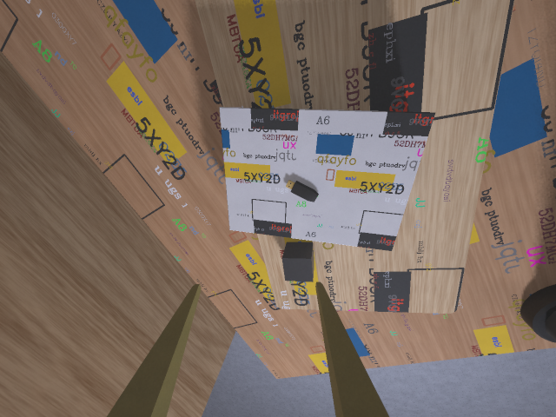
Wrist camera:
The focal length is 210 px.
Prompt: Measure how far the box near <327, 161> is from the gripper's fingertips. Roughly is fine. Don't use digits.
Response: five inches

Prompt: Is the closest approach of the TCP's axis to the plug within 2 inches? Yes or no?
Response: yes

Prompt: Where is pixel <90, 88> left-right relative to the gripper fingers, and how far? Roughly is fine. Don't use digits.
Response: nine inches left

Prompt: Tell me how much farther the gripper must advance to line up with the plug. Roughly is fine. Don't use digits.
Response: five inches

